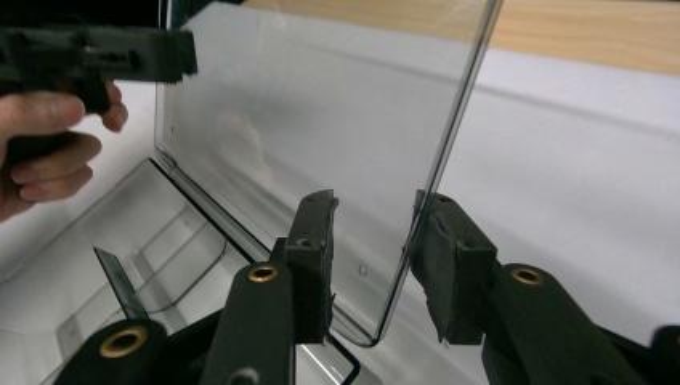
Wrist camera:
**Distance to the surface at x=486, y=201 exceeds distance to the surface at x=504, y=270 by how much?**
0.099 meters

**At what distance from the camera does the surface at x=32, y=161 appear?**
0.209 meters

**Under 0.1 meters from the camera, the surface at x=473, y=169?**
no

